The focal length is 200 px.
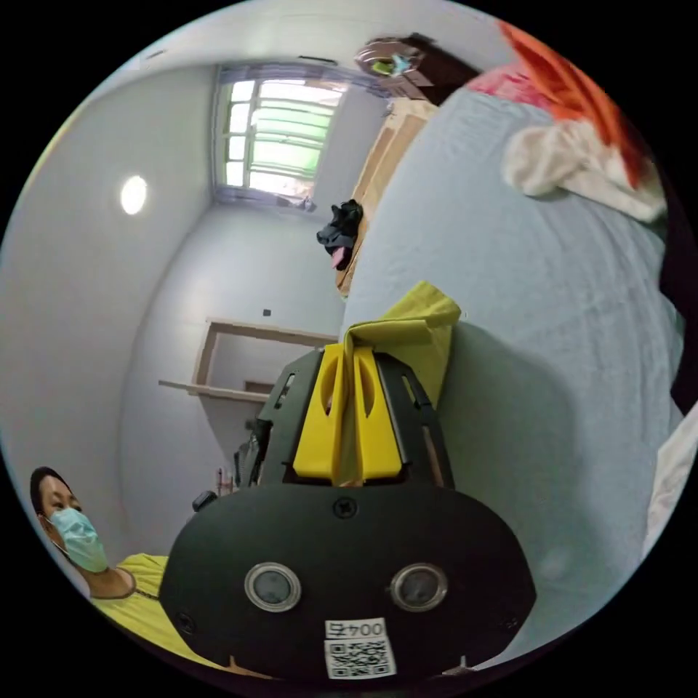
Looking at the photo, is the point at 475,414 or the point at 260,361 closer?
the point at 475,414

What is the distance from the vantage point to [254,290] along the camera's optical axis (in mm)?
3442

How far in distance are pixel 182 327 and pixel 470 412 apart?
4.078m

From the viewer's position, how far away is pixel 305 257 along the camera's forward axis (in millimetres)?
3917

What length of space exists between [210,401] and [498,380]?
368.4 cm

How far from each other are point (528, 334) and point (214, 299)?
4.095 meters

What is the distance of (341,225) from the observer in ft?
8.927

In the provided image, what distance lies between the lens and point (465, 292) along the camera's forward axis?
1.264 feet

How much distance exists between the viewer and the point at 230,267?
11.084ft

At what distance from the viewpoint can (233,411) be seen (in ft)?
9.727

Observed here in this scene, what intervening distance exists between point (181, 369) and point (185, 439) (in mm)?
1203

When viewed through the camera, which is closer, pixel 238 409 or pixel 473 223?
pixel 473 223

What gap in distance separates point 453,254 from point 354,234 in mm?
2729

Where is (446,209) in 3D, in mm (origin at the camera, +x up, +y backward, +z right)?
(405, -447, 280)

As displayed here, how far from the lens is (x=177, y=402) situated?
2.725 meters

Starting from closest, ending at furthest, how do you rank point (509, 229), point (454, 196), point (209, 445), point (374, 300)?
point (509, 229) < point (454, 196) < point (374, 300) < point (209, 445)

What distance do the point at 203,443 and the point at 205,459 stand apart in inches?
11.29

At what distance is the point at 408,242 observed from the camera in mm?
631

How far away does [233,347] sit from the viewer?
329.7 centimetres

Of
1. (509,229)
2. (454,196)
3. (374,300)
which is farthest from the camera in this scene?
(374,300)

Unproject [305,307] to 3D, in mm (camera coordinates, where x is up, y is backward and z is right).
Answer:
(848, -3639, -751)

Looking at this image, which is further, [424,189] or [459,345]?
[424,189]

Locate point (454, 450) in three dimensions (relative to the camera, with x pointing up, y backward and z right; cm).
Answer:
(-18.8, -34.0, 21.1)
